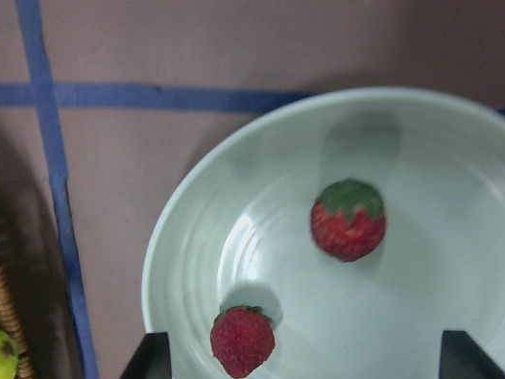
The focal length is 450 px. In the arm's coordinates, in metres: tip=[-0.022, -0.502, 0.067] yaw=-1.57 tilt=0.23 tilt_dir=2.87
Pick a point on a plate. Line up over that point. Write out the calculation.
Plate: at (471, 258)
Spot straight below the gripper: (305, 261)
Gap right in the image ≈ 0.074 m
Gap up in the image ≈ 0.003 m
Image right, in the arm's axes = (cos(yaw), sin(yaw)) = (cos(-1.57), sin(-1.57)) = (0.001, -1.000)
Image up, in the arm's axes = (-sin(yaw), cos(yaw)) = (1.000, 0.001)
Move = gap right × image right + gap up × image up = 0.074 × (0.001, -1.000) + 0.003 × (1.000, 0.001) = (0.003, -0.074) m
Target = tip + move = (-0.022, -0.502) + (0.003, -0.074) = (-0.019, -0.576) m
Distance to move = √(0.003² + (-0.074)²) = 0.074 m
Already lined up (within 0.02 m)? 0.074 ≥ 0.02, so no
